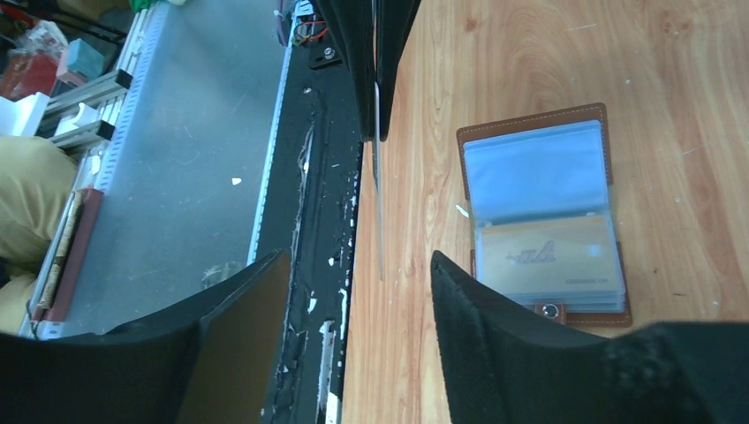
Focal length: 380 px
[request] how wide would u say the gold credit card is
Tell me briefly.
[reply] 5.3 centimeters, roughly.
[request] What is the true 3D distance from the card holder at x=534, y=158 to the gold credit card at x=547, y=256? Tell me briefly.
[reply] Around 7.1 centimeters, point to point.
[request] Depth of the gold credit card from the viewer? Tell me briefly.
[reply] Somewhere near 26.9 centimeters.
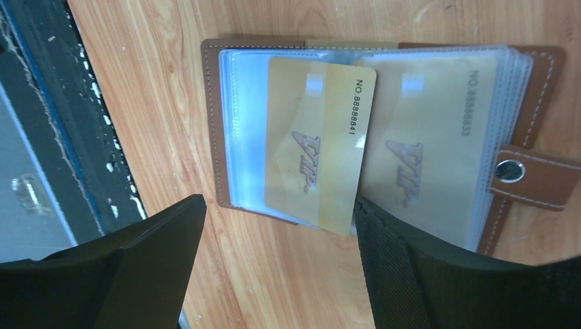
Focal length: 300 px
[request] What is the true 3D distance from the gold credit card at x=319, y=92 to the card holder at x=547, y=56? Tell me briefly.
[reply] Around 8.7 centimeters, point to point.
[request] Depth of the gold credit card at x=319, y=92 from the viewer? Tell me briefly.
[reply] Somewhere near 13.6 centimeters.
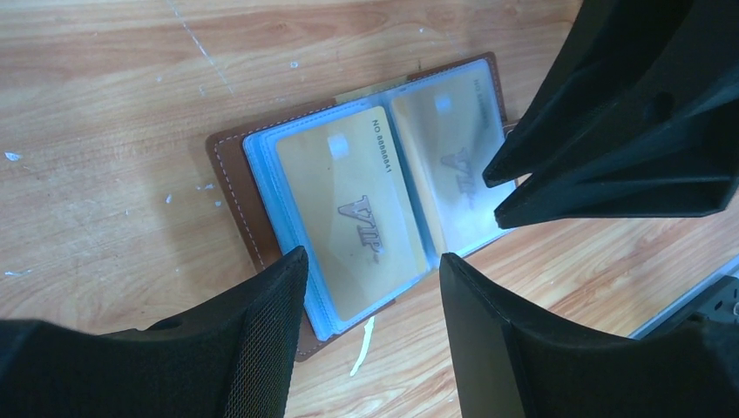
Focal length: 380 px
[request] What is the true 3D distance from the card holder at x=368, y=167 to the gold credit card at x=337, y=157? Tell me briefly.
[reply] Around 1.6 centimeters, point to point.
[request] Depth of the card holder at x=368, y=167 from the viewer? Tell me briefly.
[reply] Somewhere near 16.8 centimeters.
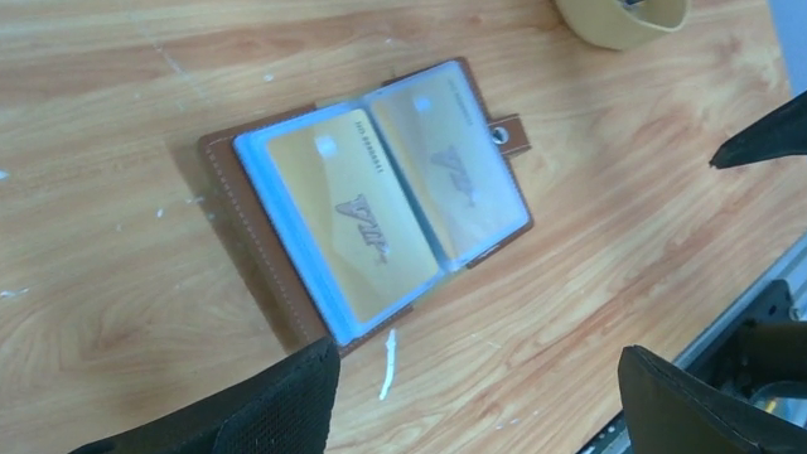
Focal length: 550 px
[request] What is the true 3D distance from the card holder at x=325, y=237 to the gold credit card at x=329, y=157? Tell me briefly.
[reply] Around 3.6 centimeters, point to point.
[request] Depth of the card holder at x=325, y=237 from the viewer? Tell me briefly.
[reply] Somewhere near 23.1 centimeters.
